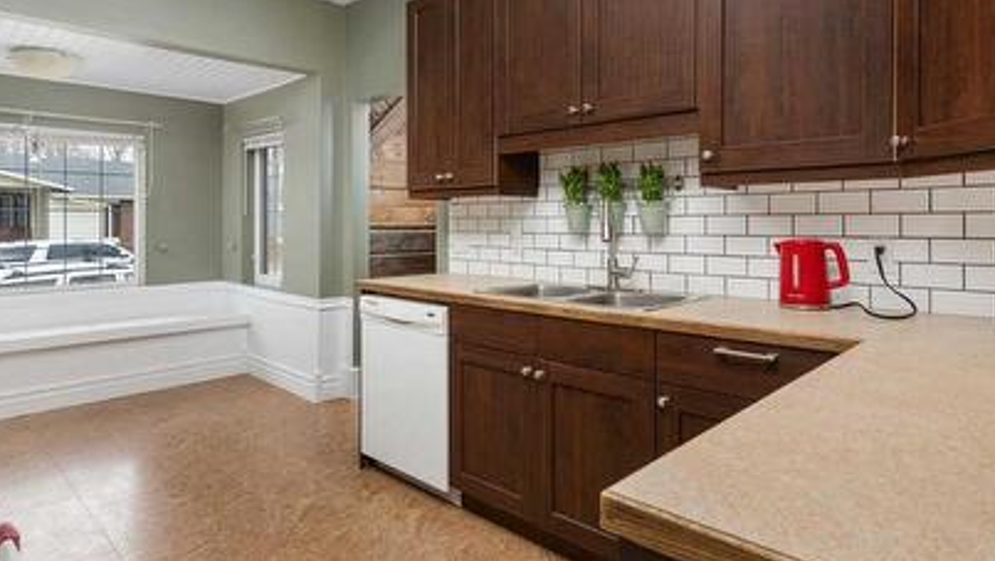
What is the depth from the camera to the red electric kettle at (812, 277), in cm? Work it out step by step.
Edges: (778, 273), (850, 273)
Real span across the line of sight ≈ 22.6 cm
Apparent span = 850 - 778 = 72 px
Focal length ≈ 620 px
Depth = focal length · real span / apparent span = 620 · 22.6 / 72 = 194.6 cm
